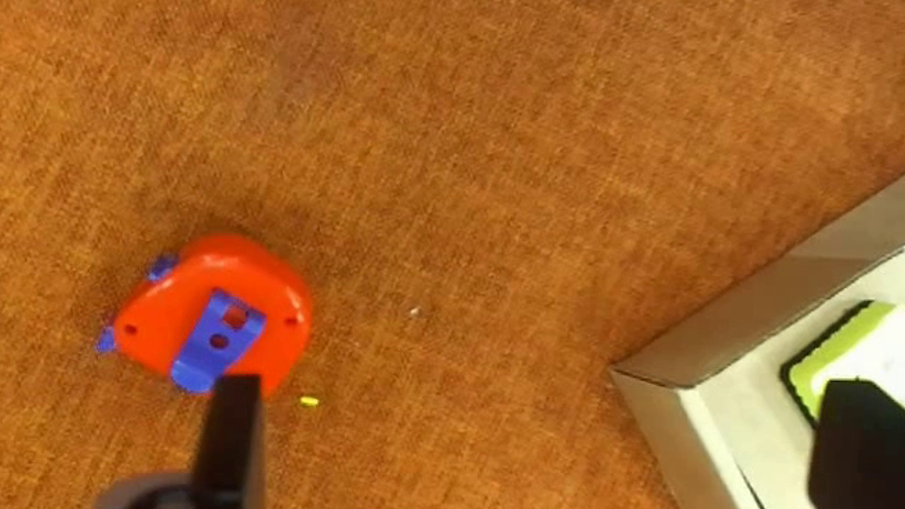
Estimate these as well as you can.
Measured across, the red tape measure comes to 6 cm.
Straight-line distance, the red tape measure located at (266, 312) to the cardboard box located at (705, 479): 17 cm.
